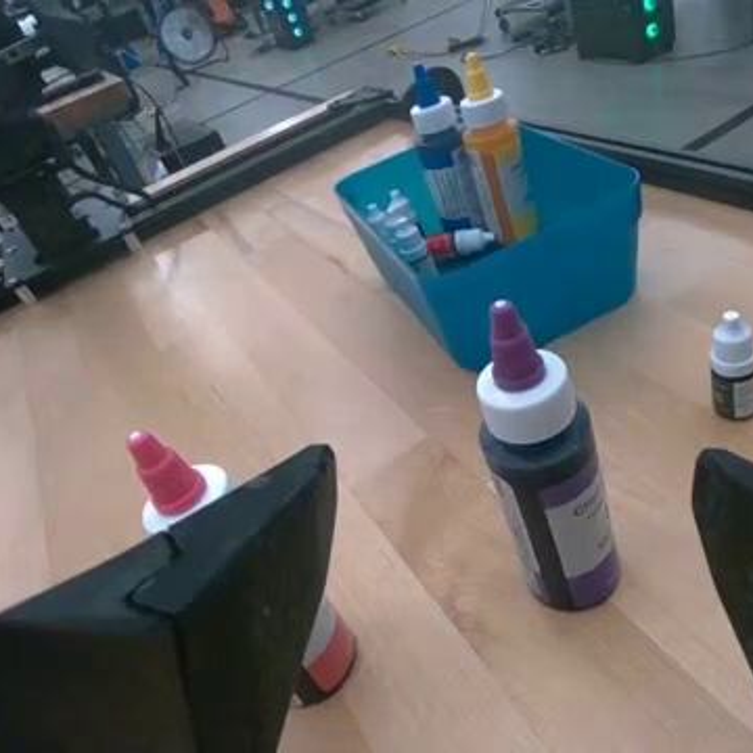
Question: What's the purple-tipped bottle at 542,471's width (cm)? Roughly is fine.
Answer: 3 cm

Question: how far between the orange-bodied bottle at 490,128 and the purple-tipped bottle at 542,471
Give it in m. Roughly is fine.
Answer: 0.28 m

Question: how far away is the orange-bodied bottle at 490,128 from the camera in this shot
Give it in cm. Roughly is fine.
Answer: 41 cm

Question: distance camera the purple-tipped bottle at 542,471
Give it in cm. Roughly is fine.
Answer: 20 cm

